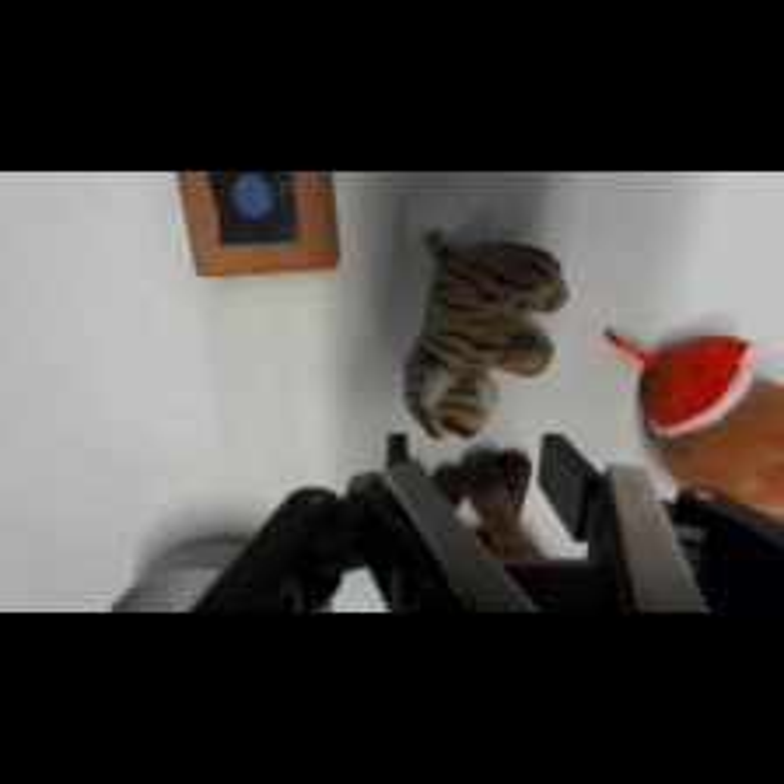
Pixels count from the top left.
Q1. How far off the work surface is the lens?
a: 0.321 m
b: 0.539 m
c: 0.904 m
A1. a

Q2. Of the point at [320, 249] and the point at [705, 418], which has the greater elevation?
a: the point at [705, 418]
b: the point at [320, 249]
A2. a

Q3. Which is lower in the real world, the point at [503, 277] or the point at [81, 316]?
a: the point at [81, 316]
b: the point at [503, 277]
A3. a

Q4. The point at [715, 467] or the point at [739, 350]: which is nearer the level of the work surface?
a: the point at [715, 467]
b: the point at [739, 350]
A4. b

